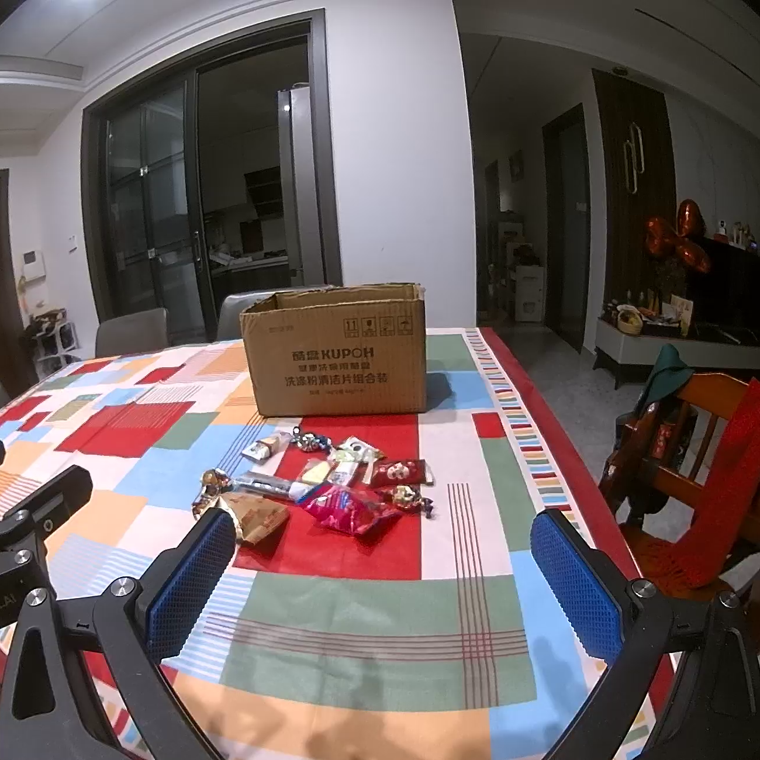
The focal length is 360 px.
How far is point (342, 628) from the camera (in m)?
0.217
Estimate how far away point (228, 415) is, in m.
0.512
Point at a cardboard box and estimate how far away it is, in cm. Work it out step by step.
Location: (337, 349)
Opposite edges: (246, 353), (425, 347)
Span in the image = √((425 - 246)² + (353 - 347)²) = 179 px
Physical span ≈ 23.2 cm
Distance from the camera = focal length × physical span / span in the image = 360 × 23.2 / 179 = 46.7 cm
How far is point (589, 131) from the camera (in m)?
1.774
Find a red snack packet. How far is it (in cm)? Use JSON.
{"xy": [343, 510], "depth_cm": 29.4}
